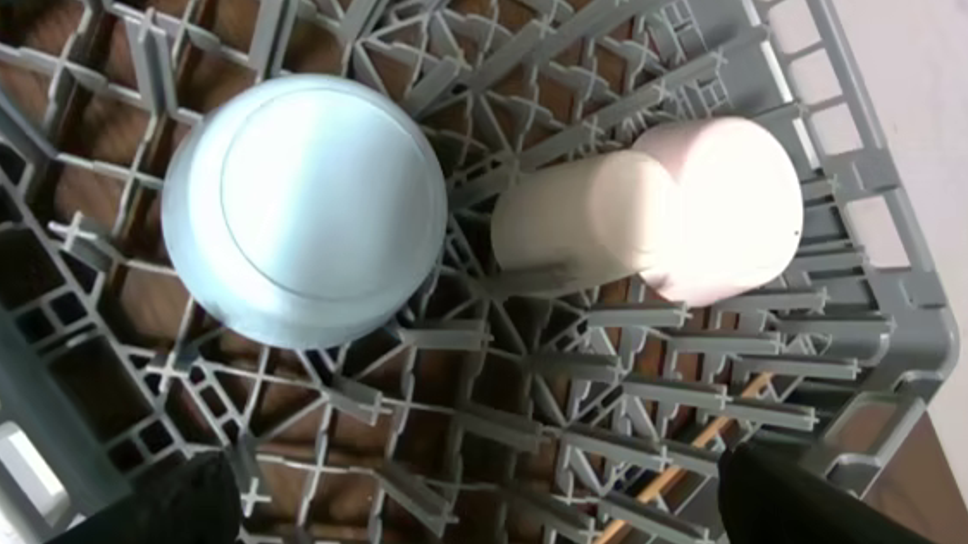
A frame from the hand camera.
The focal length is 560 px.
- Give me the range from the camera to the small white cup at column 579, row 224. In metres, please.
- Approximately 0.266 metres.
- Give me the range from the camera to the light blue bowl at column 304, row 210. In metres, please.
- Approximately 0.204 metres.
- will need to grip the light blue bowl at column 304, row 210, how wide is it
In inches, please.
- I'd estimate 4.4 inches.
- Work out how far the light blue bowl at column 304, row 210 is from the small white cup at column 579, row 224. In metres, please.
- Roughly 0.128 metres.
